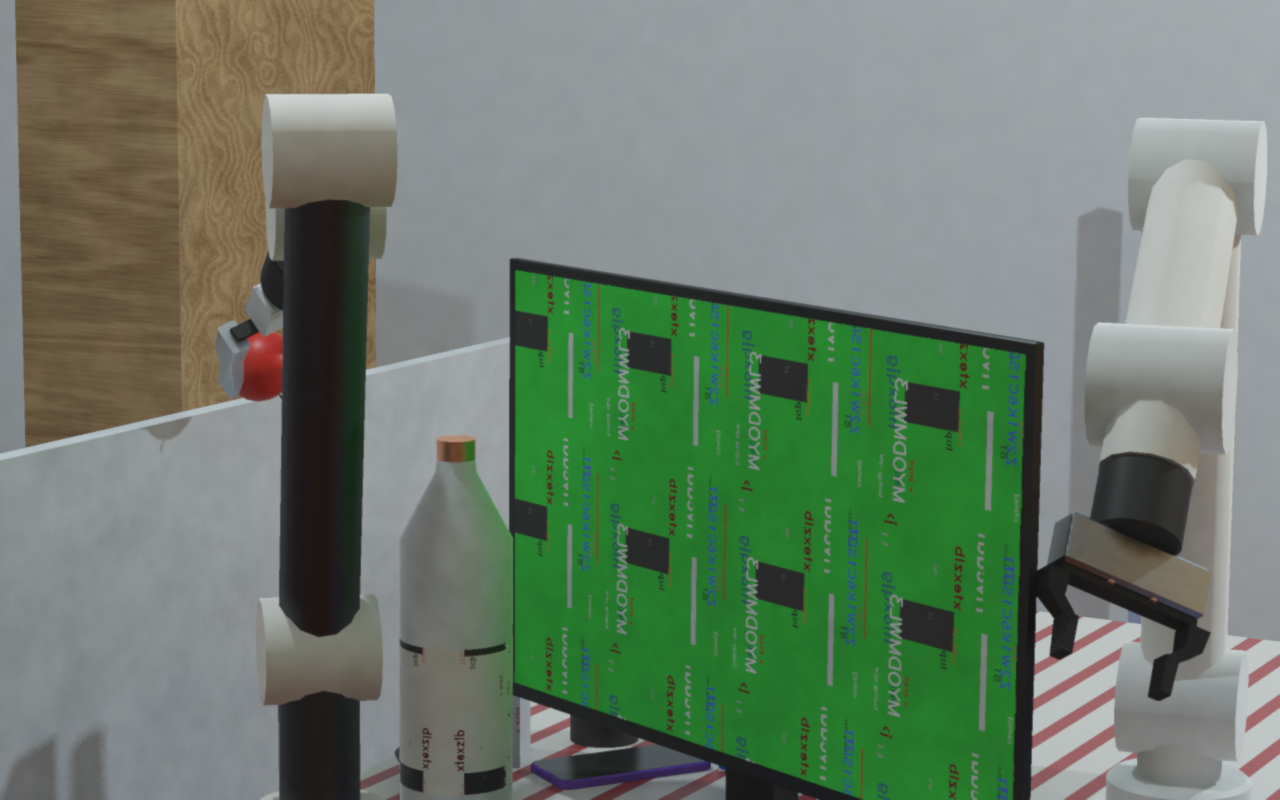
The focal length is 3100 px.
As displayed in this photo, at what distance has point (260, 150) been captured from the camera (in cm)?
371.8

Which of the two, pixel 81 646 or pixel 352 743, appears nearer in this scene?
pixel 352 743

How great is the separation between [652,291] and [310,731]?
42.1 cm

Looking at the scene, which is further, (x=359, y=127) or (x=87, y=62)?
(x=87, y=62)

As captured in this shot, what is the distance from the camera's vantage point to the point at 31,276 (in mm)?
3709

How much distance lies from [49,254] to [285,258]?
1.534m

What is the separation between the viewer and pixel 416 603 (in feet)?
7.779

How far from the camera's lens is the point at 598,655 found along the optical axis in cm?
244.4

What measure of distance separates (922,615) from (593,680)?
1.274 feet

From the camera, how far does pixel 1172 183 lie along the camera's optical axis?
2321 millimetres

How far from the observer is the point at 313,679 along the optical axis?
7.613 ft

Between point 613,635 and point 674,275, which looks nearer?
point 613,635

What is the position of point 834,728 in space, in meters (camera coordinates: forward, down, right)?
(2.233, 0.237, 0.140)

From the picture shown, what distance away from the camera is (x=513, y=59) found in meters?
4.892

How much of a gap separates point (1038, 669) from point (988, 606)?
0.873 metres

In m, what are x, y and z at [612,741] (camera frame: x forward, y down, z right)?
(2.667, 0.294, -0.024)

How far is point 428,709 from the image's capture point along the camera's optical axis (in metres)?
2.378

